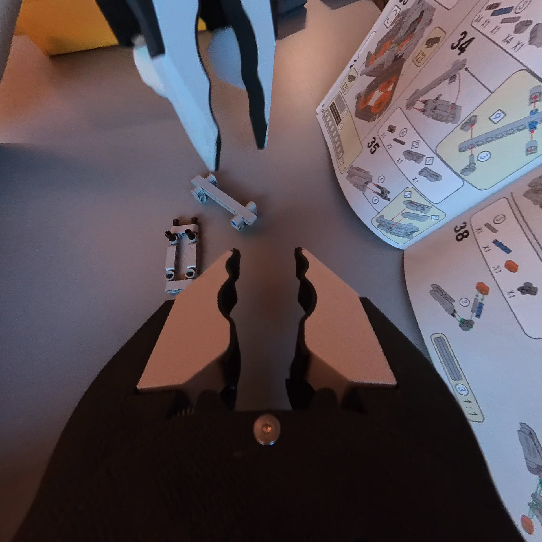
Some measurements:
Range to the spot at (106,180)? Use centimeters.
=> 22.2 cm
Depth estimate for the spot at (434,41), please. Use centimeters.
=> 13.3 cm
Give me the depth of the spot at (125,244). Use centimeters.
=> 19.4 cm
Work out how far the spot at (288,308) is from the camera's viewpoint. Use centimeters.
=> 16.7 cm
